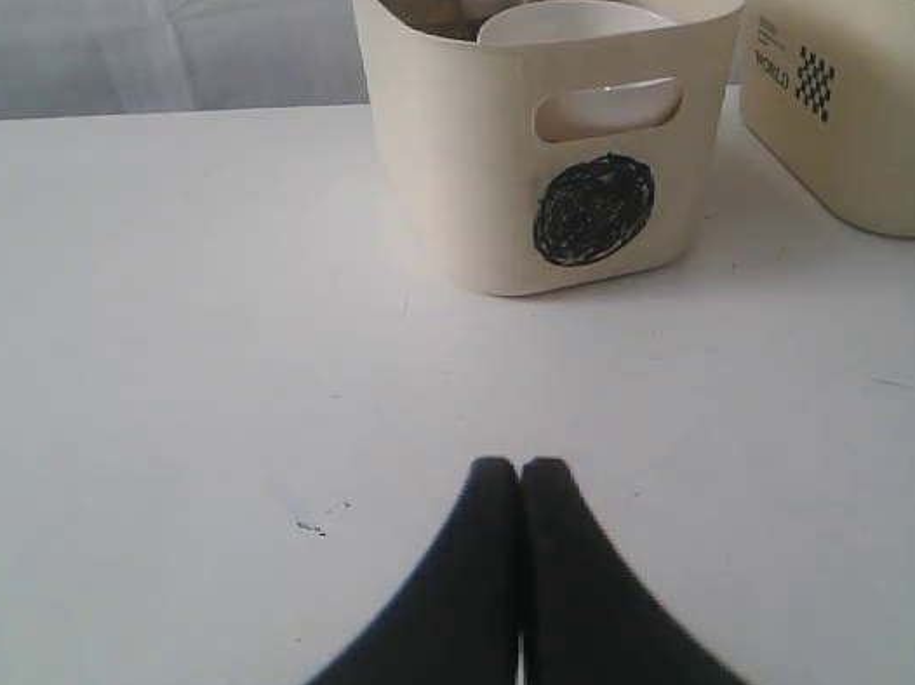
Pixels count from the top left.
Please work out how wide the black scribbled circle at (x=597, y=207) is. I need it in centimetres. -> 6.6 centimetres
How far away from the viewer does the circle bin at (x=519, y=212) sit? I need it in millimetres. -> 428 millimetres
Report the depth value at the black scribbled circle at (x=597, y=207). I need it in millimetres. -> 439 millimetres
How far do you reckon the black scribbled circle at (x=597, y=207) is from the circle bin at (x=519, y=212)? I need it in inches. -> 1.7 inches
